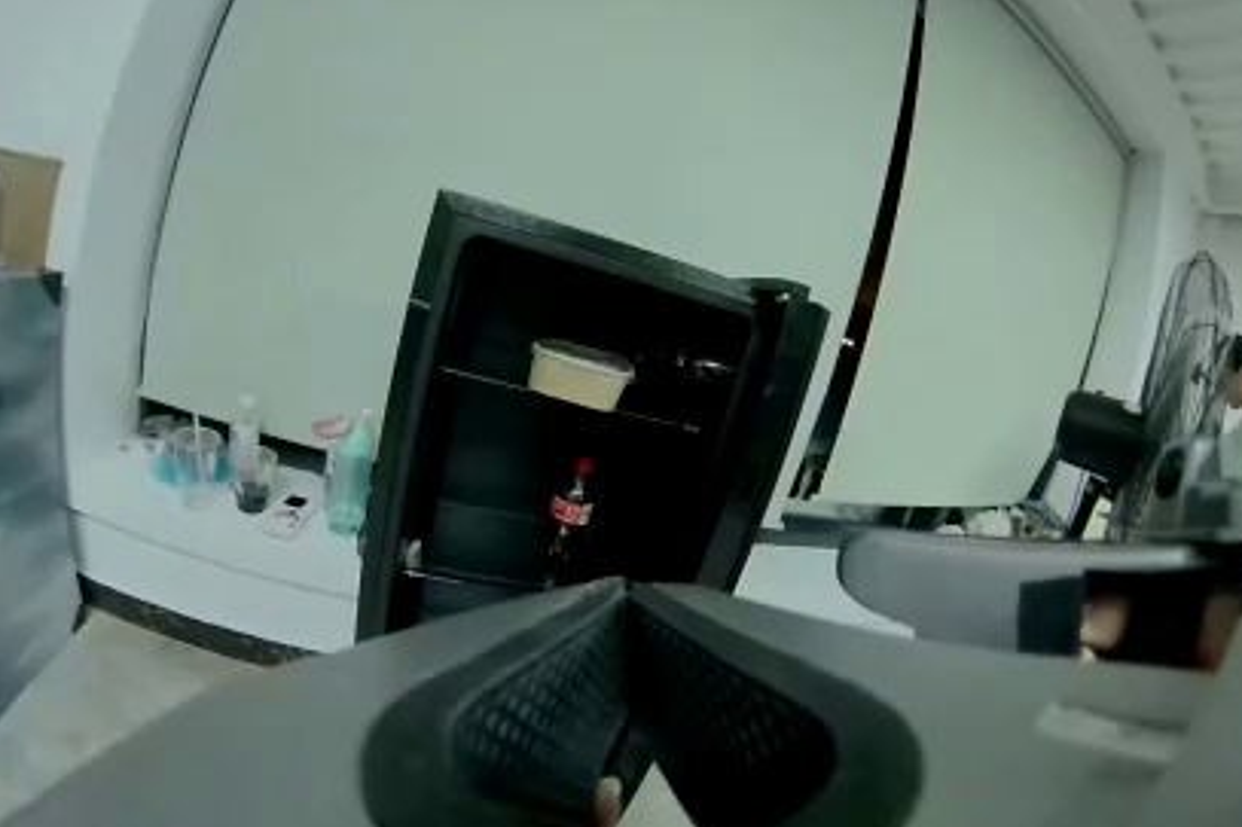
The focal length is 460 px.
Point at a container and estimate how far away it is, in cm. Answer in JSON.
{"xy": [575, 373], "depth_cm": 48.3}
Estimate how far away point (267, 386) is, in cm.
87.1
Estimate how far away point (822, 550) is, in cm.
141.7
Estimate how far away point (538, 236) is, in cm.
43.2
